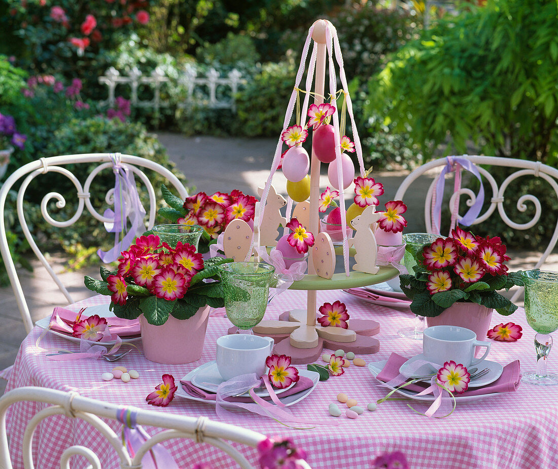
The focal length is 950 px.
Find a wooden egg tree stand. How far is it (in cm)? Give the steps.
Position in the image: (325, 250)
Opposite edges: (314, 359), (325, 22)
Apparent span = √((325 - 314)² + (359 - 22)²) = 337 px
True span ≈ 51.9 cm
Distance = focal length × true span / apparent span = 950 × 51.9 / 337 = 146.3 cm
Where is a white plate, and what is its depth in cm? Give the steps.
Position in the image: (283, 400)
Opposite edges: (174, 393), (315, 386)
Apparent span = √((315 - 174)² + (393 - 386)²) = 141 px
True span ≈ 19.1 cm
Distance = focal length × true span / apparent span = 950 × 19.1 / 141 = 128.7 cm
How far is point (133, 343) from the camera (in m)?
1.465
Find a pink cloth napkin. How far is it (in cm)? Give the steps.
Position in the image: (495, 386)
Opposite edges: (379, 372), (519, 383)
Apparent span = √((519 - 379)² + (383 - 372)²) = 140 px
True span ≈ 19.6 cm
Distance = focal length × true span / apparent span = 950 × 19.6 / 140 = 133.0 cm
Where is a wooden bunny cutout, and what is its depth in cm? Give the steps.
Position in the image: (364, 241)
Opposite edges: (364, 272), (366, 207)
Apparent span = √((366 - 364)² + (272 - 207)²) = 65 px
True span ≈ 9.9 cm
Distance = focal length × true span / apparent span = 950 × 9.9 / 65 = 144.7 cm
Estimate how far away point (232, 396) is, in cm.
126.9
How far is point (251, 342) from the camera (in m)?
1.308
